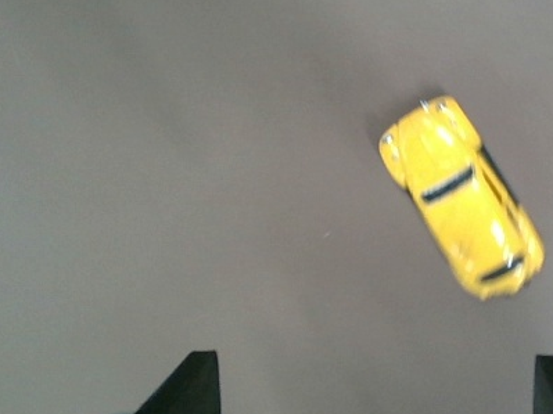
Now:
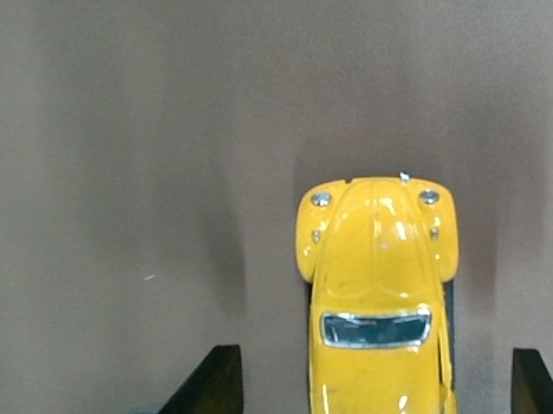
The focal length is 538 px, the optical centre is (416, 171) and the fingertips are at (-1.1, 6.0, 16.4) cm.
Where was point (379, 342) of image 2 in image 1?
[453, 190]
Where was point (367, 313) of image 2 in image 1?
[441, 181]
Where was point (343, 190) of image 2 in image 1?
[396, 128]
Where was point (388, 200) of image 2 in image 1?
[421, 120]
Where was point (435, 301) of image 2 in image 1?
[473, 156]
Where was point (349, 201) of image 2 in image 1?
[402, 132]
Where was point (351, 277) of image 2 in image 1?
[423, 168]
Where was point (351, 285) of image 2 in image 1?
[425, 172]
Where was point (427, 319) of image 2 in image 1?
[472, 166]
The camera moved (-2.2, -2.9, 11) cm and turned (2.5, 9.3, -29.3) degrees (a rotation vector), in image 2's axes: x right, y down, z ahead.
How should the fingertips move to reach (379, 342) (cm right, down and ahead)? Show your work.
In image 1: (453, 190)
Lens distortion: small
Corrected for the turn = (453, 190) rotated by (-2.5, -9.3, 29.3) degrees = (349, 207)
Shift in y = 207 - 342 = -135 px
Pixels from centre = 207 - 171 = 36 px
Depth = (focal length × move down - pixels from centre × move ahead) / shift = (538 × (-2.9) - 36 × 11) / (-135) = (-1560.2 - 396) / (-135) = -1956.2 / (-135) = 14.5 cm
Right of the camera = (x - centre x) × depth / focal length = (379 - 416) × 14.5 / 538 = -1.0 cm
Down from the camera = (y - centre y) × depth / focal length = (342 - 171) × 14.5 / 538 = 4.6 cm
Offset = (right, down, depth) - fingertips = (-1.0, 4.6, 14.5) - (-1.1, 6.0, 16.4) = (0.1, -1.4, -1.9) cm
If I closed now, would that point be between the fingertips? maybe
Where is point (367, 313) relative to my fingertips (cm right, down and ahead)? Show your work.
In image 1: (441, 181)
Lens distortion: small
Corrected for the turn = (441, 181) rotated by (-2.5, -9.3, 29.3) degrees = (343, 193)
Shift in y = 193 - 313 = -120 px
Pixels from centre = 193 - 171 = 22 px
Depth = (focal length × move down - pixels from centre × move ahead) / shift = (538 × (-2.9) - 22 × 11) / (-120) = (-1560.2 - 242) / (-120) = -1802.2 / (-120) = 15.0 cm
Right of the camera = (x - centre x) × depth / focal length = (367 - 416) × 15.0 / 538 = -1.4 cm
Down from the camera = (y - centre y) × depth / focal length = (313 - 171) × 15.0 / 538 = 4.0 cm
Offset = (right, down, depth) - fingertips = (-1.4, 4.0, 15.0) - (-1.1, 6.0, 16.4) = (-0.3, -2.0, -1.4) cm
If I closed now, would that point be between the fingertips? no
